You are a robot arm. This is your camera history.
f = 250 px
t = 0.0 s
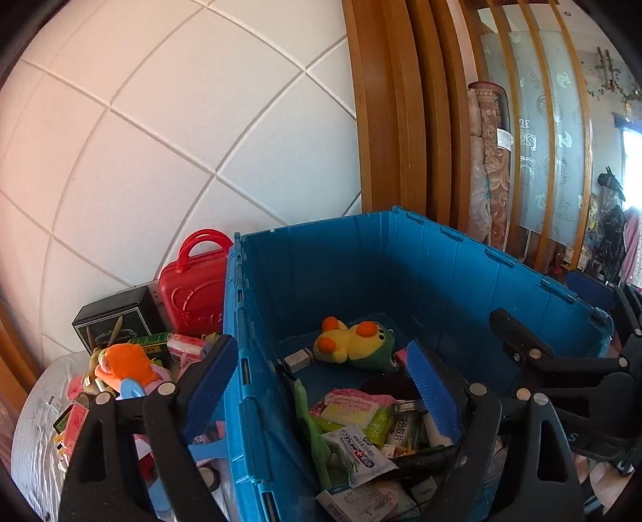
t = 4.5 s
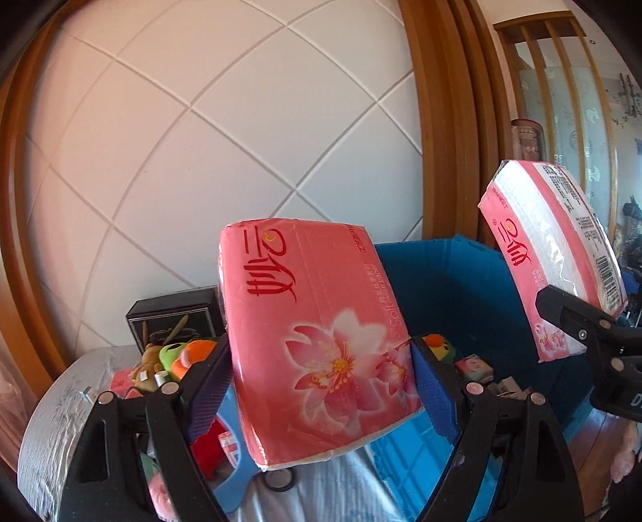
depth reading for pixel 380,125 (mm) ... 701
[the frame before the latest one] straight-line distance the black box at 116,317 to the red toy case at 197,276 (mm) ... 280
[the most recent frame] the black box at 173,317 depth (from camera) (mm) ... 572
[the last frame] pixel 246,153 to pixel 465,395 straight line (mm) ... 715
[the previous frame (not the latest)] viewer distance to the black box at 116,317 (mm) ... 489
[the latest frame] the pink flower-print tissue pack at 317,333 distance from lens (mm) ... 93
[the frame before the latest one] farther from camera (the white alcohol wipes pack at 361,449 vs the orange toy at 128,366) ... orange toy
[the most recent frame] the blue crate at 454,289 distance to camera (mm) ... 632
